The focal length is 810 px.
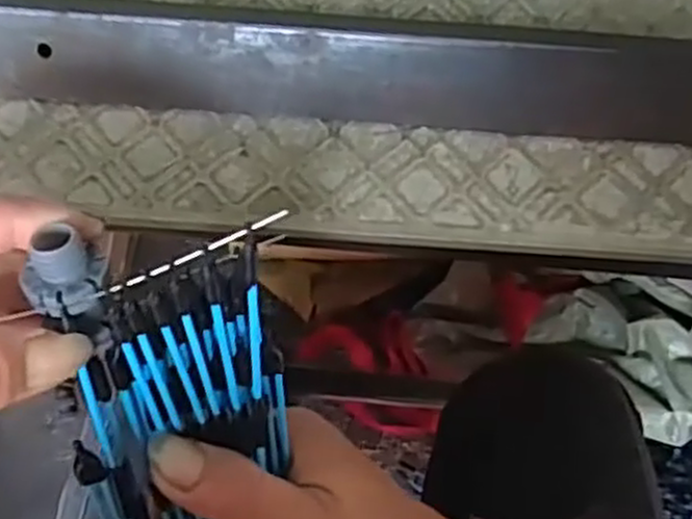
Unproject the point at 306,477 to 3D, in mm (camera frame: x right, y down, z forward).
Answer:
(-13, 75, 281)

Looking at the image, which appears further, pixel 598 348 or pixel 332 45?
pixel 598 348

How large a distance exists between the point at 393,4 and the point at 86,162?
0.465ft

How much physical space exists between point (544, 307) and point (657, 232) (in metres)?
0.663

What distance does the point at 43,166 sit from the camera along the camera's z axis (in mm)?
319

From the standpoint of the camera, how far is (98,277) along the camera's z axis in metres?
0.230

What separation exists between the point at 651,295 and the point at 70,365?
0.785 m

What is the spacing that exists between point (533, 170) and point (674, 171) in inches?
2.22

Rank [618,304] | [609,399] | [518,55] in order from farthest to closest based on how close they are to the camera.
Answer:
[618,304] → [609,399] → [518,55]

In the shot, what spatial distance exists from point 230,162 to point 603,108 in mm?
147

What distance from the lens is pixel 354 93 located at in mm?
317

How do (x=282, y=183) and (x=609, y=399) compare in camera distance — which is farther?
(x=609, y=399)

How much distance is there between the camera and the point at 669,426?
0.882 metres

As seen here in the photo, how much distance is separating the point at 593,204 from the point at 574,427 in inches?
11.10

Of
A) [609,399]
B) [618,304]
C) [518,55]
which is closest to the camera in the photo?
[518,55]

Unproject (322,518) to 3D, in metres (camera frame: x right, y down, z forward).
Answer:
(-0.008, 0.086, 0.271)

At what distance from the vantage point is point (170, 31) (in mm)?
307

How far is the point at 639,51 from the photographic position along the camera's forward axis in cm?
30.7

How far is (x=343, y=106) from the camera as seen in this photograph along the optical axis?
0.321 metres

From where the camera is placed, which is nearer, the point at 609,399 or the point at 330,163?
the point at 330,163

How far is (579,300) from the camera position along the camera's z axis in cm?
94.8

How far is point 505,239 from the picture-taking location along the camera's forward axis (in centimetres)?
31.0

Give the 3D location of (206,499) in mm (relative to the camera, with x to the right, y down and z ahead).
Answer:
(-44, 76, 259)
